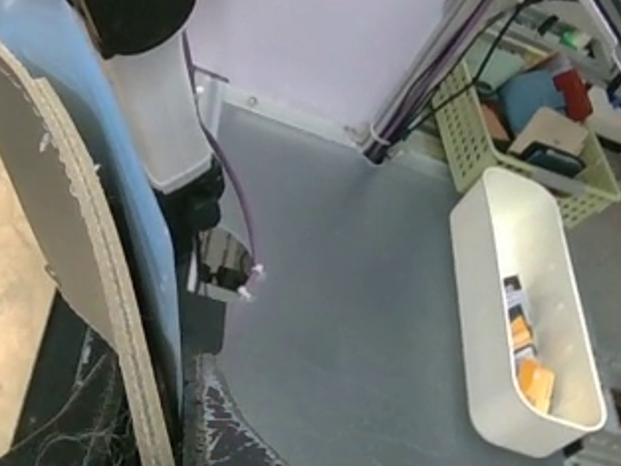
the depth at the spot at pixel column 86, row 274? 109 millimetres.
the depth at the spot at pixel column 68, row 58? 116 millimetres.
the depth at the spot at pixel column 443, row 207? 1019 millimetres.
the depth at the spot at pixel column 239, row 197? 849 millimetres.
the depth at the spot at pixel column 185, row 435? 103 millimetres.
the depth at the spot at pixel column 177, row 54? 486 millimetres.
